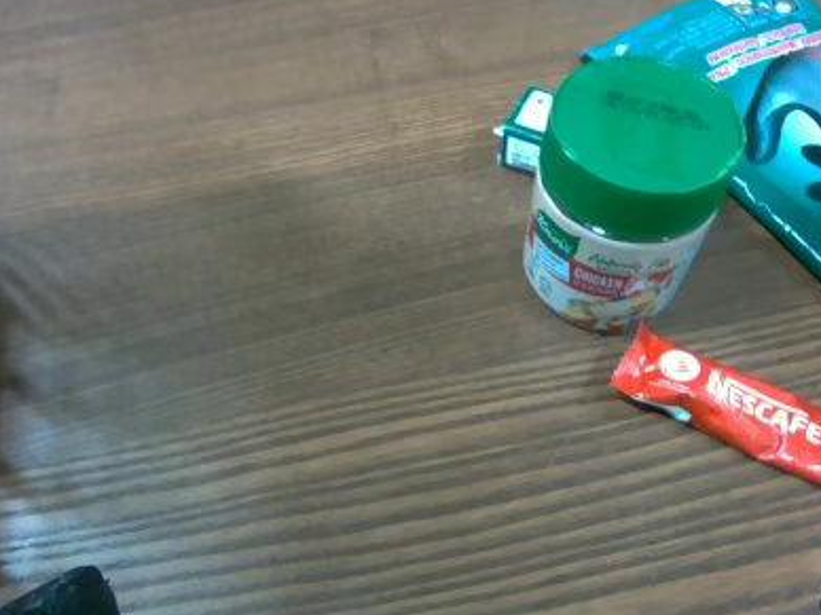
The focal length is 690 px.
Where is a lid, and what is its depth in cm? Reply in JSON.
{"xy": [644, 140], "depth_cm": 22.3}
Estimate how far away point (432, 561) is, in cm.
23.6
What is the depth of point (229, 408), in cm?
26.2
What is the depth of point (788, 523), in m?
0.25
